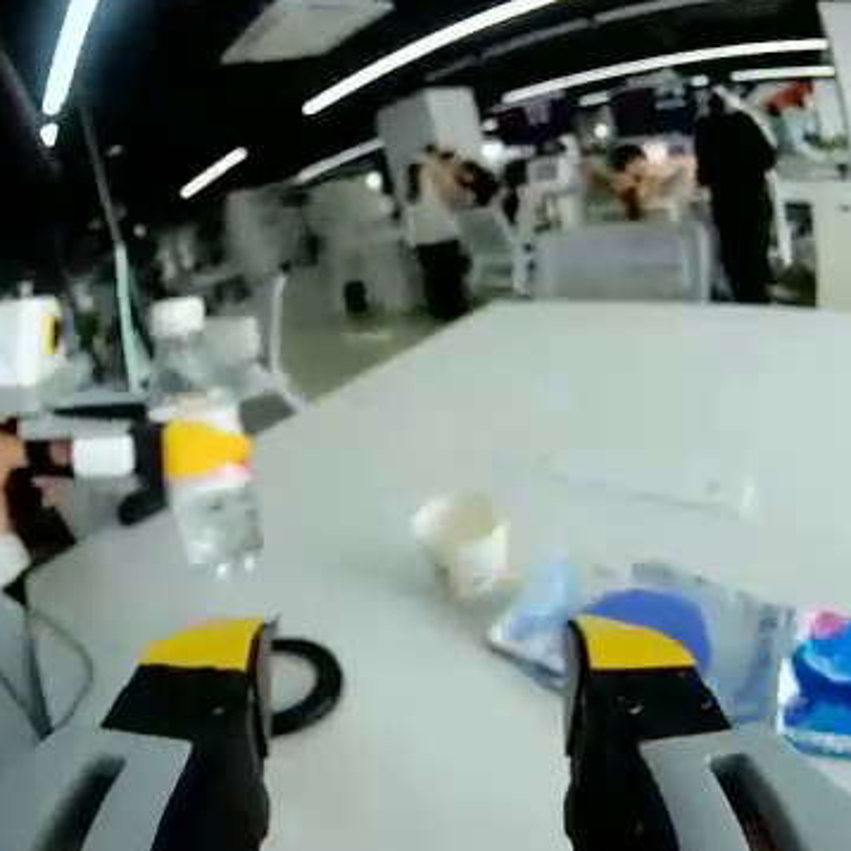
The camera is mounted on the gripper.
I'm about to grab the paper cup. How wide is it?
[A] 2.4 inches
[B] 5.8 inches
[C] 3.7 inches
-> A
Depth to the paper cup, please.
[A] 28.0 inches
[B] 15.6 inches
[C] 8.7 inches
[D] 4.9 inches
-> B
